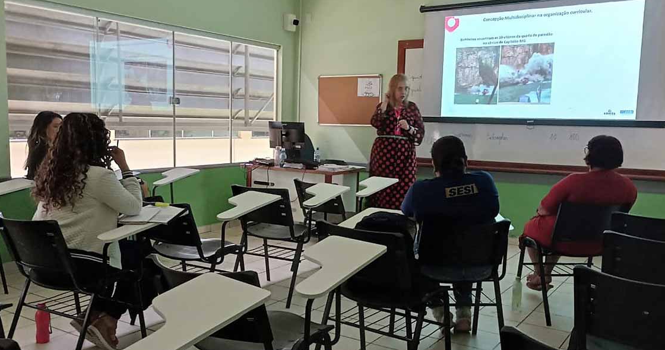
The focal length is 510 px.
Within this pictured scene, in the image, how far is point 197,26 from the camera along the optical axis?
5258mm

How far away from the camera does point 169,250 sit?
10.3ft

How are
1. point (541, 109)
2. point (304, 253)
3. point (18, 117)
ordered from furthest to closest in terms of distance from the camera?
point (541, 109)
point (18, 117)
point (304, 253)

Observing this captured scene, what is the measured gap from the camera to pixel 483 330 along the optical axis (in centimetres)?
300

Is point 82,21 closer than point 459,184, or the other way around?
point 459,184

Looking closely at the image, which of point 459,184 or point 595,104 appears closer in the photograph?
point 459,184

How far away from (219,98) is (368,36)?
5.99 ft

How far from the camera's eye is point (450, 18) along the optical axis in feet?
17.0

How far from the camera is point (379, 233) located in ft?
6.84

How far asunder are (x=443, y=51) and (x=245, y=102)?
2.32 meters

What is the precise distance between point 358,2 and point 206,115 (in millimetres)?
2172

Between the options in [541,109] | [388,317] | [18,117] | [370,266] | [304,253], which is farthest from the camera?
[541,109]

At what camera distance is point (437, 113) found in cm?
536

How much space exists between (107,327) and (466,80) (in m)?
3.97

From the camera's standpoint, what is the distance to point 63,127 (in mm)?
2456

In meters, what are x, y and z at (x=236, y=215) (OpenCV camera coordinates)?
(-0.47, 0.20, 2.49)

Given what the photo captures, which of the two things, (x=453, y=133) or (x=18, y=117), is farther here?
(x=453, y=133)

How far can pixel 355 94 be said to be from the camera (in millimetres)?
5984

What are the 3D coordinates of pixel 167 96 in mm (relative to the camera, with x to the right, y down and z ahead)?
(-1657, -783, 5138)

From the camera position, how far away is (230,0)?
219 inches

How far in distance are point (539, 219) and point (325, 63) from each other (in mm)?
3635

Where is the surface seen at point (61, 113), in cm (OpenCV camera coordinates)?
(-225, -51, 426)

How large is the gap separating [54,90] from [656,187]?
5.17 metres
